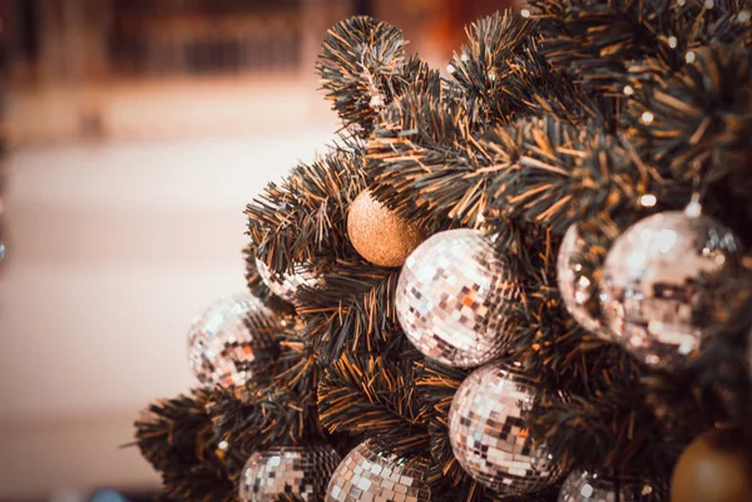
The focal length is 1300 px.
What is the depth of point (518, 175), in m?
0.722
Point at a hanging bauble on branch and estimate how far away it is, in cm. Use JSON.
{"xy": [672, 285], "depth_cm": 64.4}
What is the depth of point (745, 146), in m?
0.640
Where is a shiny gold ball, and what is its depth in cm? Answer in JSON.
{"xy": [380, 232], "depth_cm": 81.6}
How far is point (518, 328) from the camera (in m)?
0.750
